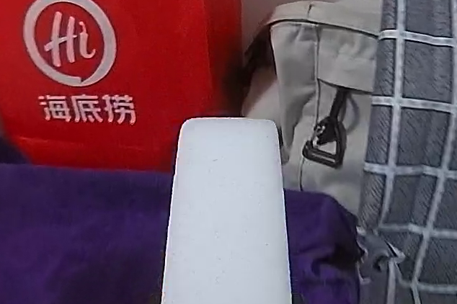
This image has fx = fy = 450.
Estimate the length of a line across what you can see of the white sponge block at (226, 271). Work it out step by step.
True size ≈ 2.8 cm
Opposite edges: (164, 271), (288, 271)
Apparent size = 288 - 164 = 124 px
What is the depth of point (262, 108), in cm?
36.8
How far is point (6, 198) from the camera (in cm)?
38.8
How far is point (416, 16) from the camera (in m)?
0.245
